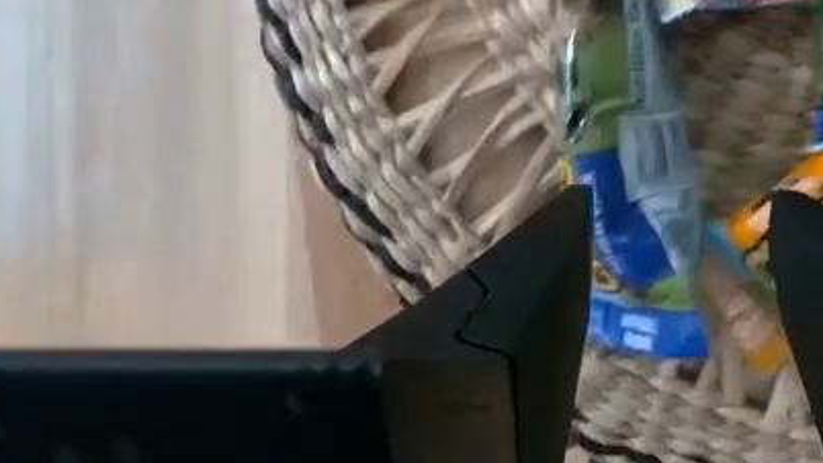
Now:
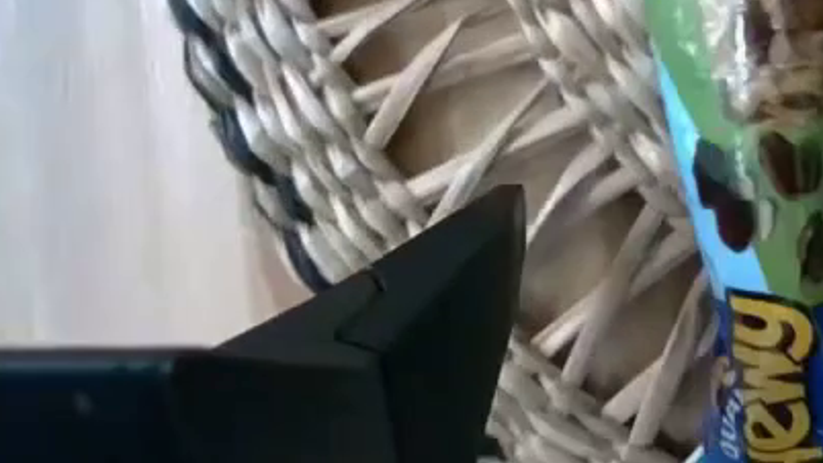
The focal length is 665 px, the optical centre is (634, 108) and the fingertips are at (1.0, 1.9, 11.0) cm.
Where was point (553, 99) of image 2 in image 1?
[494, 64]
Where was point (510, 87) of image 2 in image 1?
[466, 56]
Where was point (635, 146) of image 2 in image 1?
[543, 96]
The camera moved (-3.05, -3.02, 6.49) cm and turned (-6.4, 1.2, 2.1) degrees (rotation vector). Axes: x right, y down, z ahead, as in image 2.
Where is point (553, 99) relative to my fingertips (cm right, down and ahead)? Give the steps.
Match in image 1: (494, 64)
Lens distortion: small
Corrected for the turn = (494, 64) rotated by (6.4, -1.2, -2.1) degrees = (474, -6)
Disparity in y = -6 - 99 = -105 px
Pixels from centre = -6 - 108 = -114 px
Depth = (focal length · move down - pixels from centre · move ahead) / disparity = (665 · (-3.02) - (-114) · 6.49) / (-105) = (-2008.3 - (-739.86)) / (-105) = -1268.44 / (-105) = 12.1 cm
Right of the camera = (x - centre x) · depth / focal length = (553 - 634) · 12.1 / 665 = -1.5 cm
Down from the camera = (y - centre y) · depth / focal length = (99 - 108) · 12.1 / 665 = -0.2 cm
Offset = (right, down, depth) - fingertips = (-1.5, -0.2, 12.1) - (1.0, 1.9, 11.0) = (-2.5, -2.1, 1.1) cm
Would closing now pinch that exact spot? no
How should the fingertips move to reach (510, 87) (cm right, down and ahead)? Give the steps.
Match in image 1: (466, 56)
Lens distortion: small
Corrected for the turn = (466, 56) rotated by (6.4, -1.2, -2.1) degrees = (445, -14)
Disparity in y = -14 - 87 = -101 px
Pixels from centre = -14 - 108 = -122 px
Depth = (focal length · move down - pixels from centre · move ahead) / disparity = (665 · (-3.02) - (-122) · 6.49) / (-101) = (-2008.3 - (-791.78)) / (-101) = -1216.52 / (-101) = 12.0 cm
Right of the camera = (x - centre x) · depth / focal length = (510 - 634) · 12.0 / 665 = -2.2 cm
Down from the camera = (y - centre y) · depth / focal length = (87 - 108) · 12.0 / 665 = -0.4 cm
Offset = (right, down, depth) - fingertips = (-2.2, -0.4, 12.0) - (1.0, 1.9, 11.0) = (-3.2, -2.3, 1.0) cm
Would closing now pinch that exact spot? no
